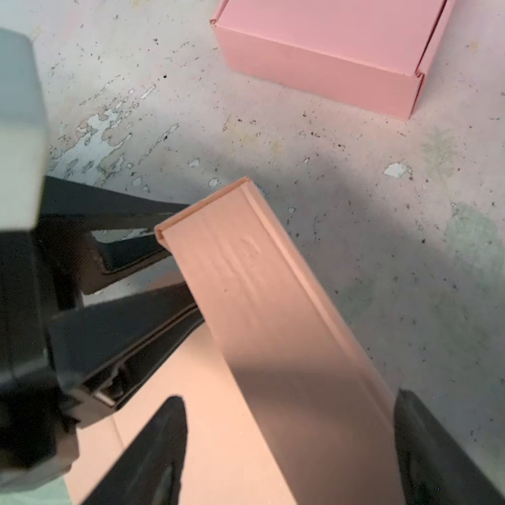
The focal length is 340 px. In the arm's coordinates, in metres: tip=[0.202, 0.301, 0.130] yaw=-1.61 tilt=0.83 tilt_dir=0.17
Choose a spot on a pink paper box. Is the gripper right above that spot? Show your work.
Pink paper box: pixel (332, 16)
Going straight down, the gripper lands at: (288, 405)
Gap right in the picture ≈ 0.019 m
Gap up in the picture ≈ 0.206 m
Picture right, in the arm's axes = (cos(yaw), sin(yaw)) = (cos(-1.61), sin(-1.61)) = (-0.039, -0.999)
Picture up, in the arm's axes = (-sin(yaw), cos(yaw)) = (0.999, -0.039)
Move = gap right × picture right + gap up × picture up = 0.019 × (-0.039, -0.999) + 0.206 × (0.999, -0.039) = (0.205, -0.027) m
New position = tip + move = (0.202, 0.301) + (0.205, -0.027) = (0.407, 0.274) m
Distance to move = √(0.205² + (-0.027)²) = 0.207 m
Lined up (within 0.02 m)? 0.207 ≥ 0.02, so no
